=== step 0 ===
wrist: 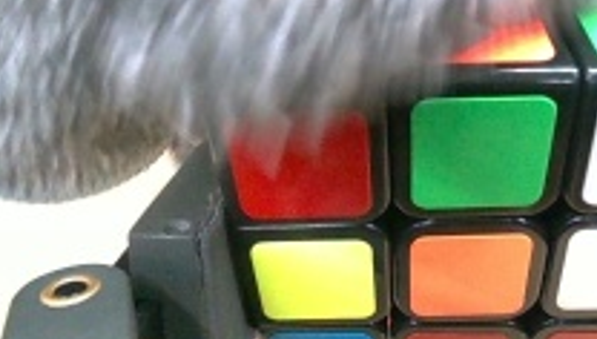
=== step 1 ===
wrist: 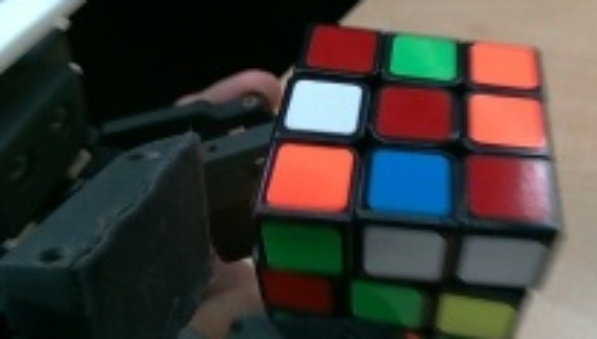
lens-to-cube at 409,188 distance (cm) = 11.9
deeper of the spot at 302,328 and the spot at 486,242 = spot at 302,328
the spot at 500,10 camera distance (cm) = 42.9
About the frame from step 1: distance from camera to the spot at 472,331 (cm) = 13.6
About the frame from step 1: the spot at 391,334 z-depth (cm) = 13.6
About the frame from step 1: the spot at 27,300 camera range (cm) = 6.7
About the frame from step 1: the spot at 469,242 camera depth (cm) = 11.6
